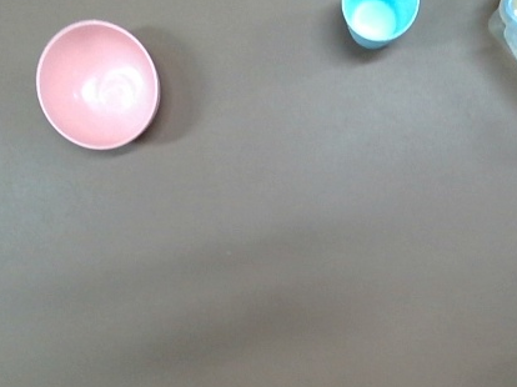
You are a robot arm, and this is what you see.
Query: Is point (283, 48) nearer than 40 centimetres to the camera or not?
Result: no
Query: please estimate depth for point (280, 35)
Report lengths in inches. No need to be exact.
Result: Somewhere near 23 inches.
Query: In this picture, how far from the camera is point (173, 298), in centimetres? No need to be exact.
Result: Maybe 62 centimetres.
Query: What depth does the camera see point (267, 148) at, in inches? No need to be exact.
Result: It's about 23 inches away.
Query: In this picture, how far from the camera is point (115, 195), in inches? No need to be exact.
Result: I'd estimate 25 inches.
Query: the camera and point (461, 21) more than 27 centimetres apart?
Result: yes
